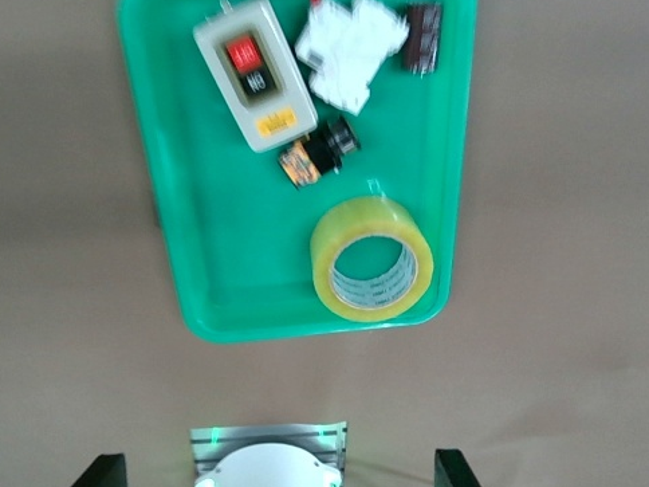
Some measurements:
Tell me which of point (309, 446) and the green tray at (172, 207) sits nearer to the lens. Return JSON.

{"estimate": "green tray at (172, 207)"}

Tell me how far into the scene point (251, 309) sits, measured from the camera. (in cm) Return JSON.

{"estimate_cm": 53.0}

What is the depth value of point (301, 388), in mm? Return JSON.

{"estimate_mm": 601}

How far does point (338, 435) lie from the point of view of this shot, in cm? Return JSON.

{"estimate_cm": 64.7}

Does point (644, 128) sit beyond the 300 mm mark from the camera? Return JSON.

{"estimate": true}

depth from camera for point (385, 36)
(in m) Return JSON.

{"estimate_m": 0.404}

